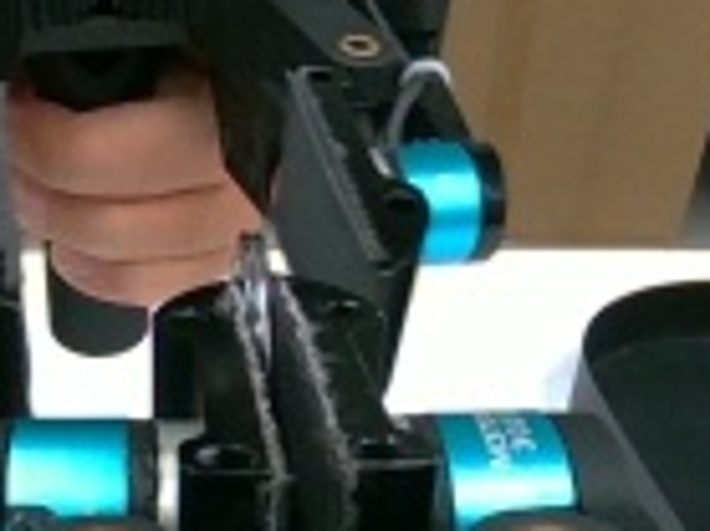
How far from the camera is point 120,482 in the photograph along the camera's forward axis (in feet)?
0.269

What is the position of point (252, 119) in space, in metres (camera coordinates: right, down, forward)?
(-0.017, -0.023, 0.176)

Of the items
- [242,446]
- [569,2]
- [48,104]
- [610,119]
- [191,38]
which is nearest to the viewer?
[242,446]

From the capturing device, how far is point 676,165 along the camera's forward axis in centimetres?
205.3

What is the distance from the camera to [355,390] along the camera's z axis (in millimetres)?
83

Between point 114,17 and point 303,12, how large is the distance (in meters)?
0.044

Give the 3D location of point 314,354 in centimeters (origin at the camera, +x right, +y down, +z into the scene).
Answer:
(-0.3, 0.7, 8.8)

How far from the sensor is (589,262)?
2.002 ft

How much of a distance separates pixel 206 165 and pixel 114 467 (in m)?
0.137

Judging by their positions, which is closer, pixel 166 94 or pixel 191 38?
pixel 191 38

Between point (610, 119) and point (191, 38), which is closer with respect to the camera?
point (191, 38)

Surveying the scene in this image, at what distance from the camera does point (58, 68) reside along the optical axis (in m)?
0.206

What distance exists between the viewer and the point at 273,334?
97mm

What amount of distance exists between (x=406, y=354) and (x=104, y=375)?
0.133 metres

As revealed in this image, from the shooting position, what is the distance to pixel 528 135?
194.8 cm

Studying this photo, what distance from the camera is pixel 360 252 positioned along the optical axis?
0.393 ft

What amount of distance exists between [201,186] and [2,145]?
0.090 m

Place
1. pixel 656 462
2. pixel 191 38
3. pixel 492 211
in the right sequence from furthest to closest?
pixel 656 462 → pixel 191 38 → pixel 492 211

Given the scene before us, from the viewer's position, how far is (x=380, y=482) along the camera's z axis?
0.244 feet

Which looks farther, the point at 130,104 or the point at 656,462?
the point at 656,462

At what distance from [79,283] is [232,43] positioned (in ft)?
0.258

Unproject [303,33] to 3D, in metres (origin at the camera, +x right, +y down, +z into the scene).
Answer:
(-0.007, -0.031, 0.154)

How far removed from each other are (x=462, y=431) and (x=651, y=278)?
1.778 ft
